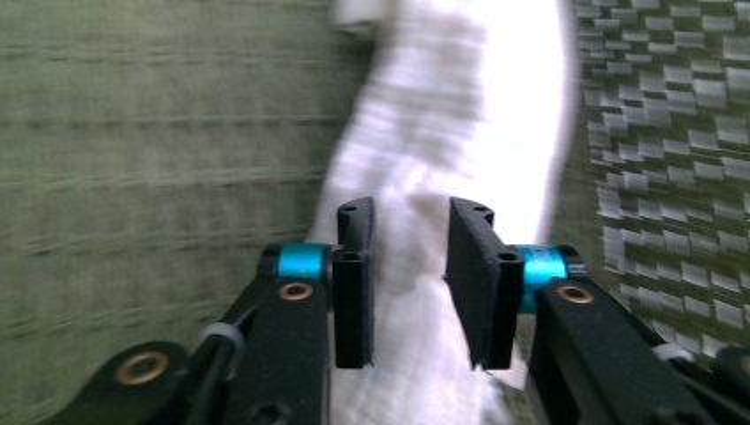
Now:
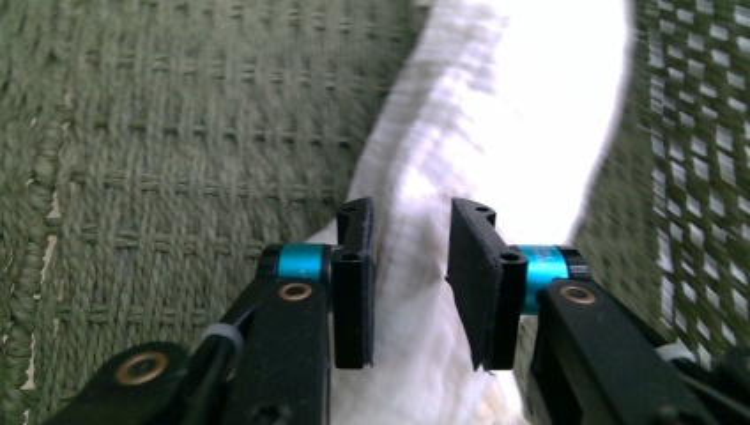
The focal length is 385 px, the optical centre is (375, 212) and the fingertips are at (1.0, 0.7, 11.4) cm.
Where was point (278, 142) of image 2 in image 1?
[198, 127]
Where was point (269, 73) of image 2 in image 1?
[178, 54]
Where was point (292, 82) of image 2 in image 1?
[205, 62]
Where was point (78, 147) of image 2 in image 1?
out of view
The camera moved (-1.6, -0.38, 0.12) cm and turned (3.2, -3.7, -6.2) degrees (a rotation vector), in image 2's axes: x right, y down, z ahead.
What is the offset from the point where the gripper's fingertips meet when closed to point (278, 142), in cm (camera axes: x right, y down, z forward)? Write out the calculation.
Same point in image 1: (198, 127)
Lens distortion: small
With the camera's turn undone = (198, 127) rotated by (-3.2, 3.7, 6.2) degrees = (238, 135)
Parallax in x = 238 - 278 = -40 px
Pixels from centre = 238 - 375 = -137 px
Depth = (focal length * move right - pixels from centre * move ahead) / parallax = (385 * (-1.6) - (-137) * 0.12) / (-40) = (-616 - (-16.44)) / (-40) = -599.56 / (-40) = 15.0 cm
Right of the camera = (x - centre x) * depth / focal length = (278 - 375) * 15.0 / 385 = -3.8 cm
Down from the camera = (y - centre y) * depth / focal length = (142 - 212) * 15.0 / 385 = -2.7 cm
Offset = (right, down, depth) - fingertips = (-3.8, -2.7, 15.0) - (1.0, 0.7, 11.4) = (-4.8, -3.4, 3.6) cm
Would closing now pinch that exact spot? no
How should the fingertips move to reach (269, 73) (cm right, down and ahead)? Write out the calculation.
Same point in image 1: (178, 54)
Lens distortion: small
With the camera's turn undone = (178, 54) rotated by (-3.2, 3.7, 6.2) degrees = (228, 65)
Parallax in x = 228 - 269 = -41 px
Pixels from centre = 228 - 375 = -147 px
Depth = (focal length * move right - pixels from centre * move ahead) / parallax = (385 * (-1.6) - (-147) * 0.12) / (-41) = (-616 - (-17.64)) / (-41) = -598.36 / (-41) = 14.6 cm
Right of the camera = (x - centre x) * depth / focal length = (269 - 375) * 14.6 / 385 = -4.0 cm
Down from the camera = (y - centre y) * depth / focal length = (73 - 212) * 14.6 / 385 = -5.3 cm
Offset = (right, down, depth) - fingertips = (-4.0, -5.3, 14.6) - (1.0, 0.7, 11.4) = (-5.0, -6.0, 3.2) cm
Would closing now pinch that exact spot? no
